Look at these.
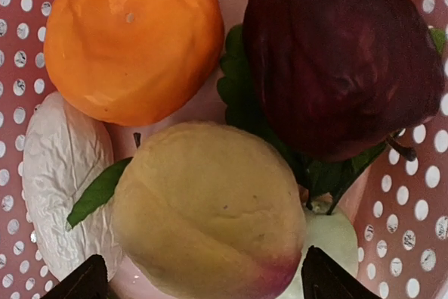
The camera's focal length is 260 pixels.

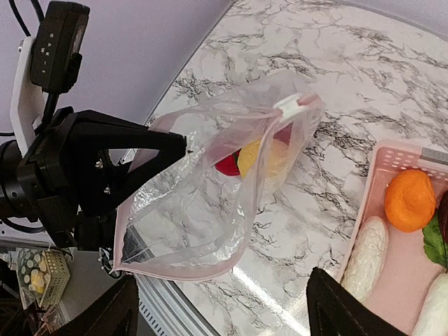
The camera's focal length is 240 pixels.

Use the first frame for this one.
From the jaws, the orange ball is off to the left as seen in the photo.
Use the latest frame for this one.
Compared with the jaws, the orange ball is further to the right in the image.
